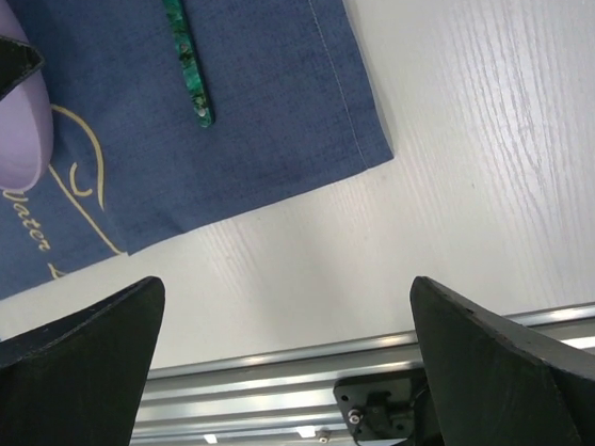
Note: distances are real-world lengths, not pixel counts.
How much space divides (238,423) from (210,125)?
31.5cm

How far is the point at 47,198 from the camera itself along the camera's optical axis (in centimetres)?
38.5

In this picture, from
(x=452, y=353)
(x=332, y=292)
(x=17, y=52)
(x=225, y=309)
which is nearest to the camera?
(x=452, y=353)

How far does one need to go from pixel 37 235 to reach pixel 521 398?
17.50 inches

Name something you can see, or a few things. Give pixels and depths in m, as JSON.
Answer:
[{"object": "spoon handle", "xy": [185, 57], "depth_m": 0.298}]

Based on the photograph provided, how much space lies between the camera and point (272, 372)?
40.6 centimetres

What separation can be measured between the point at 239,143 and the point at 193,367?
0.248 m

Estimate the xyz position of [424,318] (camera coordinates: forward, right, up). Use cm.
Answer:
(13.4, 4.1, -3.1)

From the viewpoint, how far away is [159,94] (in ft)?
1.044

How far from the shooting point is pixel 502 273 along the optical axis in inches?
12.26

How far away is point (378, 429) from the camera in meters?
0.391

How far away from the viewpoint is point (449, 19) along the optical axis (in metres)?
0.256

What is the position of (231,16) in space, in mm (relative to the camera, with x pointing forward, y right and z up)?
(283, -45, 140)

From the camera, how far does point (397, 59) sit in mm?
271

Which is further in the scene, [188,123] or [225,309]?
[225,309]

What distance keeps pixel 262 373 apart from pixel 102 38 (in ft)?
1.062

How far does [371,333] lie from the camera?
0.361 meters

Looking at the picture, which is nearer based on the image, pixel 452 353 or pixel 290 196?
pixel 452 353
